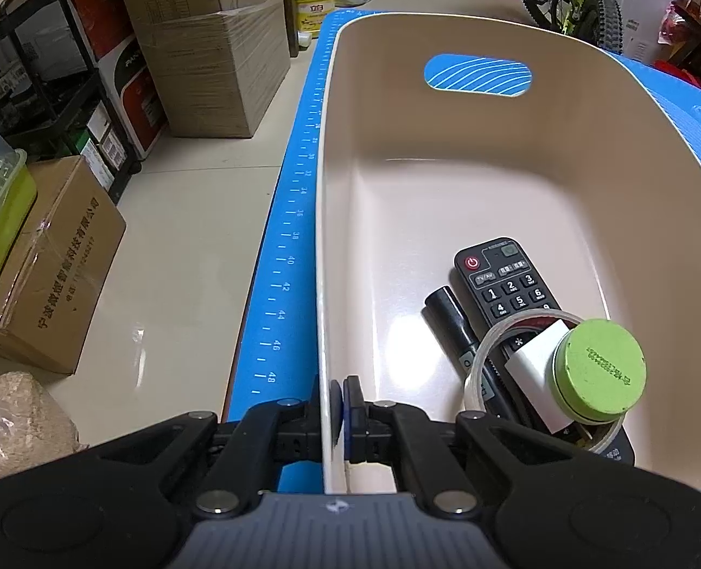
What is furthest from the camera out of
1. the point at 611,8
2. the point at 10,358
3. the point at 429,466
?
the point at 10,358

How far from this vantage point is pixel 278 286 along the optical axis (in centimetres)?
25.1

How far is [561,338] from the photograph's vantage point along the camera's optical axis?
0.579ft

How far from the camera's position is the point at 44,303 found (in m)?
0.59

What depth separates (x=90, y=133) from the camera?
0.74 m

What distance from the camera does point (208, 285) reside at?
779 millimetres

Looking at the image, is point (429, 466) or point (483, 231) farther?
point (483, 231)

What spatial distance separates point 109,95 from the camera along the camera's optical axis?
76.1 centimetres

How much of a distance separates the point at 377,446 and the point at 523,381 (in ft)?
0.37

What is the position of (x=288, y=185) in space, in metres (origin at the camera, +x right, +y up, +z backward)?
(-0.046, 0.074, -0.294)

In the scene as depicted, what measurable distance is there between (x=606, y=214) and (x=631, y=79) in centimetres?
10.0

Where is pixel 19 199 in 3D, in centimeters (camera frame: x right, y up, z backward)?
(-61.3, 16.2, -55.6)

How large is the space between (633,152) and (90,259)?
2.924 feet

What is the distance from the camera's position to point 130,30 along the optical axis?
721mm

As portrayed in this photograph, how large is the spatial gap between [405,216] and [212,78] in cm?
79.9

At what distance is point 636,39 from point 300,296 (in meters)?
1.65

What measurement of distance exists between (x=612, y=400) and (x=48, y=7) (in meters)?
1.03

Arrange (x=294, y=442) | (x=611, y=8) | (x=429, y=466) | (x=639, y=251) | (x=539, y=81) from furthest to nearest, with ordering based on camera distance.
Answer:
(x=611, y=8) > (x=539, y=81) > (x=639, y=251) > (x=294, y=442) > (x=429, y=466)

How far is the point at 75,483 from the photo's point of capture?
5.2cm

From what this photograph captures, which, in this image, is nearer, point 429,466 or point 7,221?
point 429,466

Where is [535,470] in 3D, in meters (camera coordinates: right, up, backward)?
(0.033, -0.033, -0.062)

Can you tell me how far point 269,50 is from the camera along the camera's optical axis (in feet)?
3.12

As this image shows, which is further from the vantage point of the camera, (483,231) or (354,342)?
(483,231)
